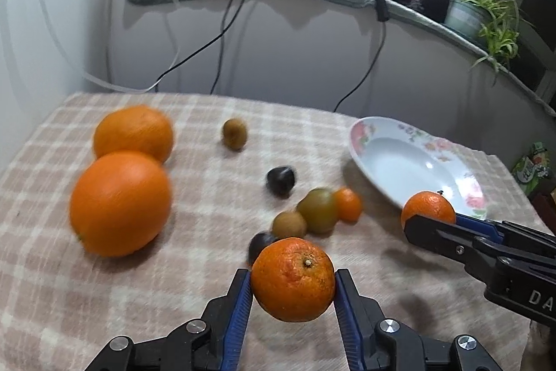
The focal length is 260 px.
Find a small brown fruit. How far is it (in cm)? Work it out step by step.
Location: (234, 133)
Edges: (234, 118), (234, 150)
Apparent size = 150 - 118 = 32 px
Physical size ≈ 3.1 cm
Distance from the camera = focal length · physical size / apparent size = 260 · 3.1 / 32 = 25.2 cm
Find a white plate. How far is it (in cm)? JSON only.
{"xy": [401, 160], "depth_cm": 30.2}
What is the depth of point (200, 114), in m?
0.279
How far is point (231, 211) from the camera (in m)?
0.202
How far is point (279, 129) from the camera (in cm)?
29.5
